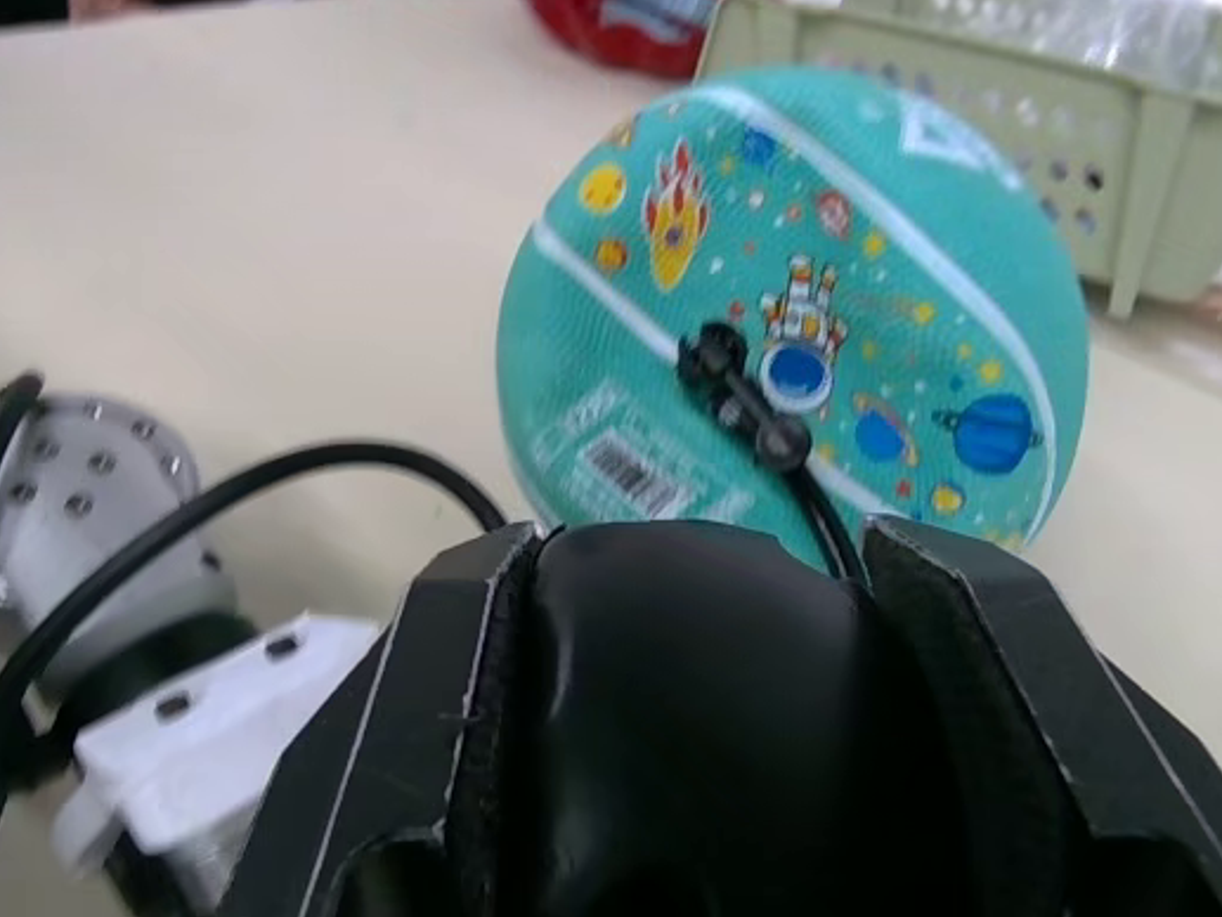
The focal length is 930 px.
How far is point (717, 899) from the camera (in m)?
0.06
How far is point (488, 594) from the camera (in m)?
0.07
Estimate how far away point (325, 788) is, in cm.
5.9
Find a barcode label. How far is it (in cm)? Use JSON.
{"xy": [625, 471], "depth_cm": 23.8}
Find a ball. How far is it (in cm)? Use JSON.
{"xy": [819, 211], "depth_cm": 22.5}
